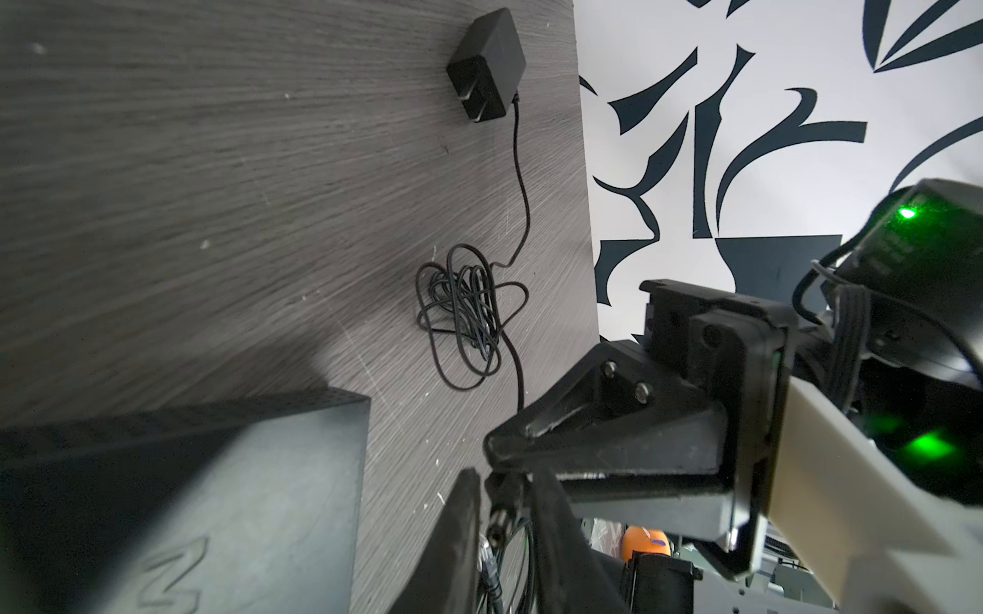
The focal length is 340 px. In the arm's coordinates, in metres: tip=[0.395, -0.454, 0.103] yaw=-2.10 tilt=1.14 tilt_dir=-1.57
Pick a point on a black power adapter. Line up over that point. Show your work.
Black power adapter: pixel (486, 67)
Spot straight below the gripper: (357, 449)
Gap right in the picture: about 0.079 m
Gap up in the picture: about 0.168 m
Picture right, in the arm's axes = (cos(yaw), sin(yaw)) = (cos(-2.10), sin(-2.10)) = (-0.505, -0.863)
Picture up, in the arm's axes = (-sin(yaw), cos(yaw)) = (0.863, -0.505)
Move = gap right * picture right + gap up * picture up = 0.079 * (-0.505, -0.863) + 0.168 * (0.863, -0.505) = (0.105, -0.153) m
Goal = tip + move = (0.395, -0.454) + (0.105, -0.153) = (0.500, -0.607) m
Distance to move = sqrt(0.105^2 + (-0.153)^2) = 0.186 m
Lined up already (within 0.02 m)? 0.186 >= 0.02, so no
